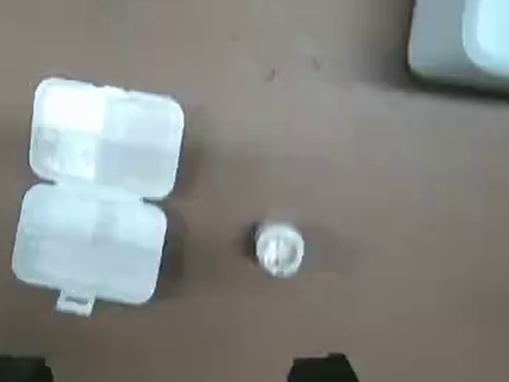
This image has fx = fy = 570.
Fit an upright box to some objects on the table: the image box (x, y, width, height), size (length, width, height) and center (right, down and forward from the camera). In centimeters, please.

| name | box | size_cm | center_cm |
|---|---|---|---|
| small white cylinder | [255, 222, 50, 56] | [3.5, 3.3, 4.7] | [1.6, 4.0, 41.3] |
| white plastic bin | [12, 79, 172, 236] | [16.3, 10.9, 2.6] | [-11.7, 0.5, 41.4] |

